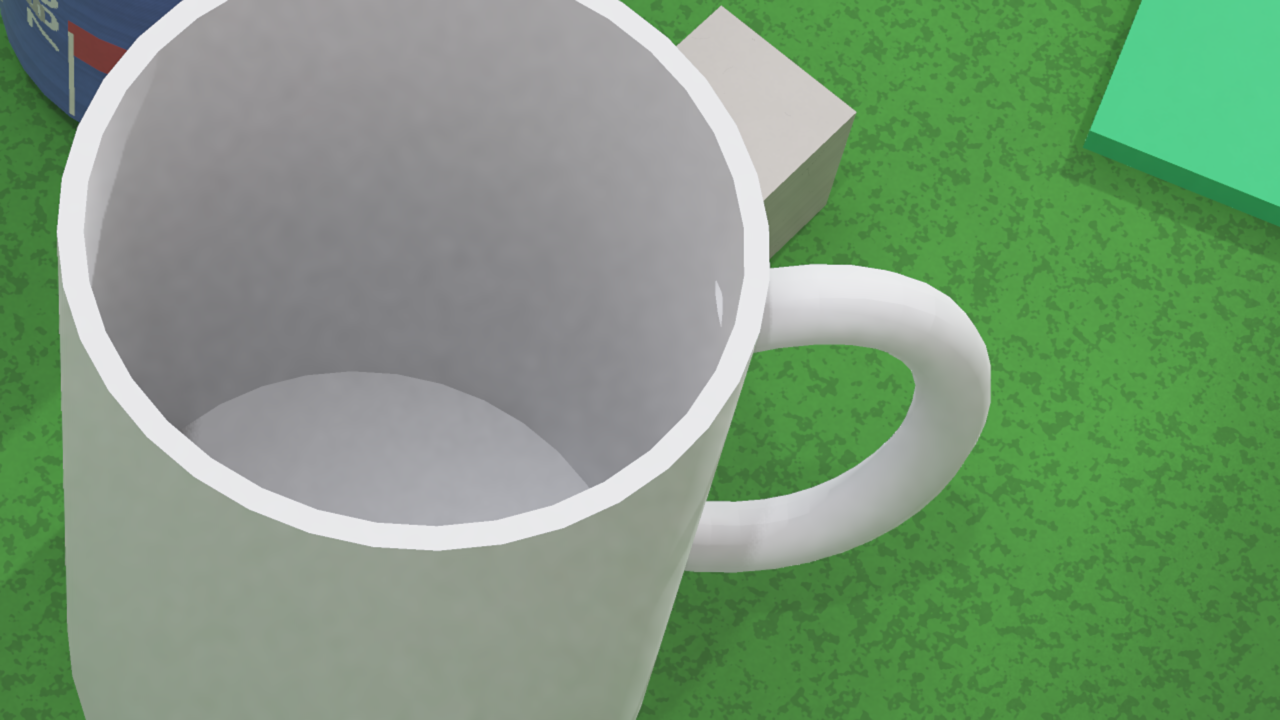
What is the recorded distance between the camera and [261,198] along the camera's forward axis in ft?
1.585

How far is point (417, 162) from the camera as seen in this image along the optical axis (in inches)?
19.05

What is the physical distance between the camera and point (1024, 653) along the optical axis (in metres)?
0.530

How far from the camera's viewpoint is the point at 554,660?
44.4cm

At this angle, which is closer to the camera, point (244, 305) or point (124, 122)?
point (124, 122)

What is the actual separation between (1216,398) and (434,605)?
0.179 m

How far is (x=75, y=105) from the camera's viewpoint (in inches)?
21.39

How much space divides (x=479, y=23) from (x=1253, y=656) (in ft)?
0.530

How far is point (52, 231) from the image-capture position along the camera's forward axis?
54.4 cm

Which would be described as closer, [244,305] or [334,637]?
[334,637]

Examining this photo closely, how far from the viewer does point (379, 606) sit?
1.369 feet

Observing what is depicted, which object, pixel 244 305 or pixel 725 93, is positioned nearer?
pixel 244 305

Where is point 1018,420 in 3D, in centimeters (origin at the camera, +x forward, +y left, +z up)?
(54.9, -5.7, -0.9)

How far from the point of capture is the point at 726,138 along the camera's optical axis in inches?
17.16

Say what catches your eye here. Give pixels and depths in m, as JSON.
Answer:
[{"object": "mug", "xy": [434, 363], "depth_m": 0.530}]

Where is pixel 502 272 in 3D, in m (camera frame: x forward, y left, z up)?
(0.503, 0.019, 0.012)

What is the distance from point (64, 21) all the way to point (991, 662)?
16.4 centimetres

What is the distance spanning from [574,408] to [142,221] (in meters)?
0.083
